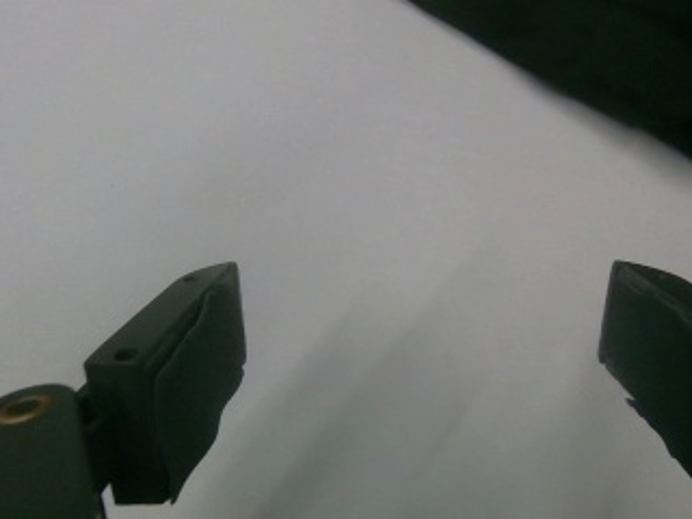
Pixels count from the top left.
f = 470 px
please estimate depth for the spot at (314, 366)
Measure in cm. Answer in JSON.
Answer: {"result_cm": 13.5}
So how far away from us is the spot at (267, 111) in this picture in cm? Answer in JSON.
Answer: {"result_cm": 18.4}
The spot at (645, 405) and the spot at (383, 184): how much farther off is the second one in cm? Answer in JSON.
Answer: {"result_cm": 8.5}
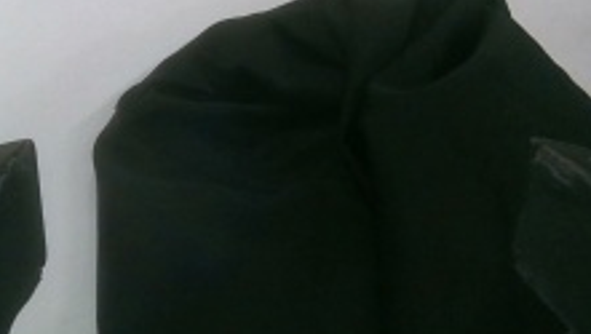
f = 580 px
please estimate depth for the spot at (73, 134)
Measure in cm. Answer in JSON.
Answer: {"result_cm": 21.6}
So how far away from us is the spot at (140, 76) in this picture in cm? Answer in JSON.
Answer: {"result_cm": 24.1}
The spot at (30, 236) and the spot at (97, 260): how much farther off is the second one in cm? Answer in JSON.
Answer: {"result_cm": 10.2}
